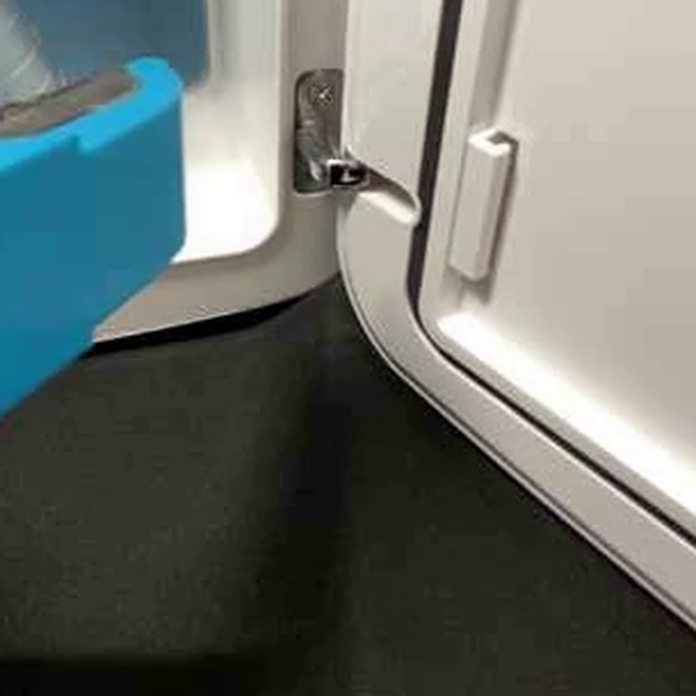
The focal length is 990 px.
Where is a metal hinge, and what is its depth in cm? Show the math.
Position in the image: (320, 160)
Opposite edges: (332, 69), (332, 188)
Span in pixels = 188 − 69 = 119 px
Actual span ≈ 2.8 cm
Distance = focal length × actual span / span in pixels = 990 × 2.8 / 119 = 23.3 cm
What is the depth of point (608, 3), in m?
0.165
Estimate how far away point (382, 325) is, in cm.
25.0
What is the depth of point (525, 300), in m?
0.210
